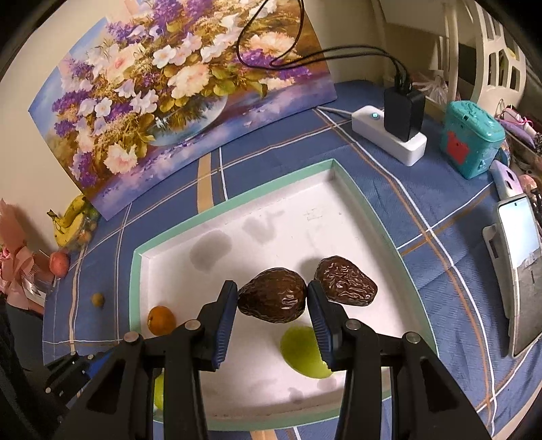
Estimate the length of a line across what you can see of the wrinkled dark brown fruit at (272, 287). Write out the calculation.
Real span: about 3.2 cm
Endpoints: (269, 322), (275, 268)
Span in the image = sqrt((275 - 269)^2 + (322 - 268)^2) = 54 px
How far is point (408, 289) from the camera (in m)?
0.14
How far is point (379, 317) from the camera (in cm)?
15.1
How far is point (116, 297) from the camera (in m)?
0.27
